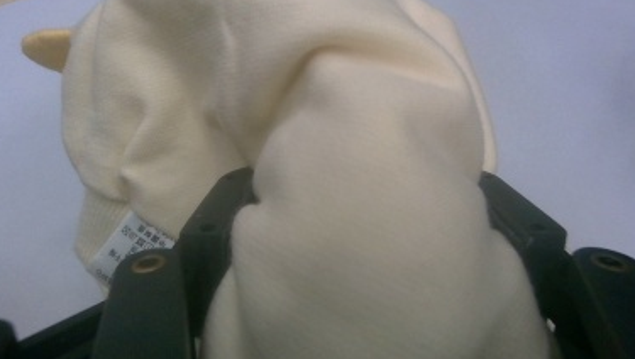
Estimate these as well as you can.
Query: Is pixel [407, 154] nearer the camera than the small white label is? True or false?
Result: True.
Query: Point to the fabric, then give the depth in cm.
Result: [342, 138], 7.1 centimeters
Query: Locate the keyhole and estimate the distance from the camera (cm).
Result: I can't see the keyhole here.
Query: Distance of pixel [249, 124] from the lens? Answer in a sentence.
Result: Pixel [249, 124] lies at roughly 9.1 centimeters from the camera.
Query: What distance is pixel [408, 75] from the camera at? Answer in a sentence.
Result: The distance from the camera to pixel [408, 75] is 8.0 centimeters.
